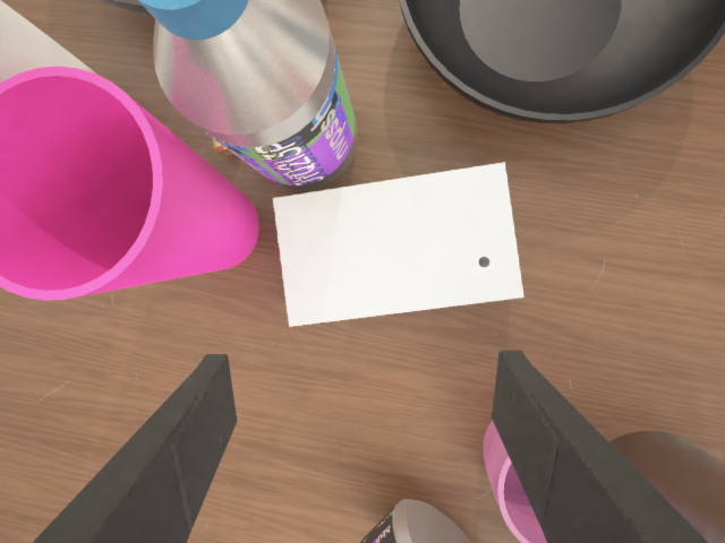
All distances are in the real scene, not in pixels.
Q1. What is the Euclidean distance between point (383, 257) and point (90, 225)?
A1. approx. 13.3 cm

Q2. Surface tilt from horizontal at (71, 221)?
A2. approx. 84°

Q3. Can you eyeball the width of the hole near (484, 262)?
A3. approx. 0.6 cm

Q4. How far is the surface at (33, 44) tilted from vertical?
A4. approx. 3°

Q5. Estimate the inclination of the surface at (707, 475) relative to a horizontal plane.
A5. approx. 90°

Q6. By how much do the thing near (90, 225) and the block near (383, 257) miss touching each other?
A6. approx. 1.5 cm

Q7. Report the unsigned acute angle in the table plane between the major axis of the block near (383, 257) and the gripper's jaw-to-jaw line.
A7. approx. 7°

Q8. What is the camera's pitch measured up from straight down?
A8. approx. 5°

